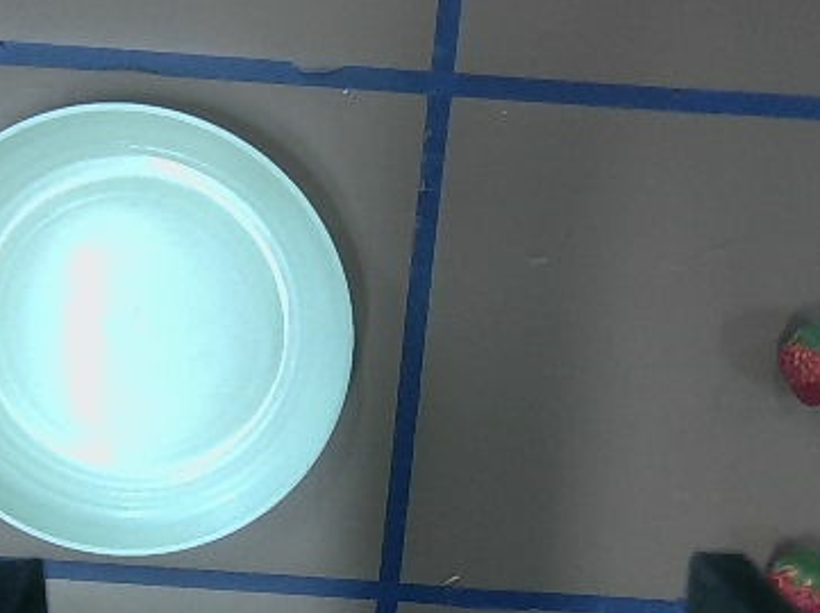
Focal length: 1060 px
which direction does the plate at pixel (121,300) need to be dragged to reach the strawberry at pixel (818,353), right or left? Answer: Right.
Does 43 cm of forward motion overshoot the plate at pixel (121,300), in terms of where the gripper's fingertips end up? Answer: Yes.
